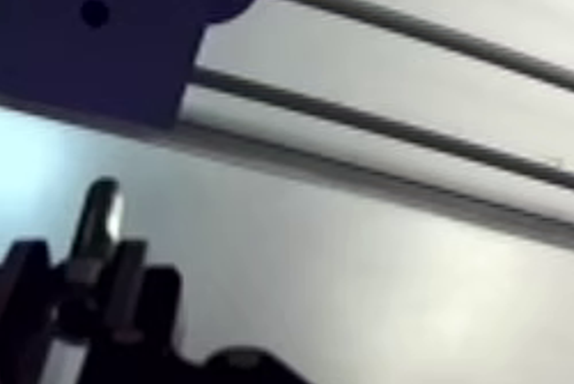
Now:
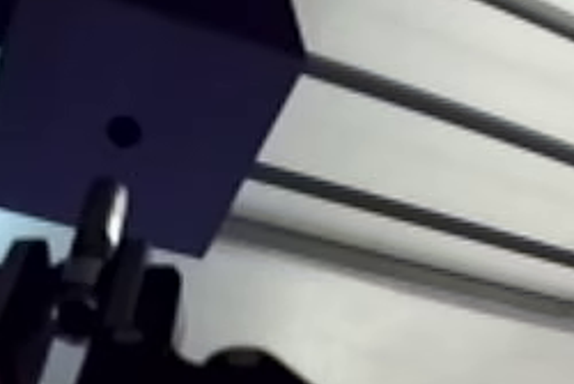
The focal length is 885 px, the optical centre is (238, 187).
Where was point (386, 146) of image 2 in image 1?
[352, 59]
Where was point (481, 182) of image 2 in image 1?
[444, 94]
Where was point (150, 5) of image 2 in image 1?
out of view
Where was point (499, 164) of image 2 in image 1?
[459, 75]
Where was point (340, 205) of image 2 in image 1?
[318, 119]
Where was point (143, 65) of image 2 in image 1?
out of view
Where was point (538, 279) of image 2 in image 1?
[517, 194]
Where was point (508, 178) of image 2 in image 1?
[470, 89]
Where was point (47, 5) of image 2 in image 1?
out of view
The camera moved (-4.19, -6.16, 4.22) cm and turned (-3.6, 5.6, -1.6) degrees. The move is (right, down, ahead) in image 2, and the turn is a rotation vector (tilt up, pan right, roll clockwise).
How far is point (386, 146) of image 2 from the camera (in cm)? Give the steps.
Same point in image 1: (352, 59)
Lens distortion: small
With the camera's turn undone = (352, 59) rotated by (3.6, -5.6, 1.6) degrees = (270, 5)
Shift in y = 5 - 146 = -141 px
Pixels from centre = 5 - 187 = -182 px
Depth = (focal length * move down - pixels from centre * move ahead) / shift = (885 * (-6.16) - (-182) * 4.22) / (-141) = (-5451.6 - (-768.04)) / (-141) = -4683.56 / (-141) = 33.2 cm
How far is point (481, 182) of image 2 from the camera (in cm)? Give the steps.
Same point in image 1: (444, 94)
Lens distortion: too large to triangulate
Depth ≈ 34.6 cm
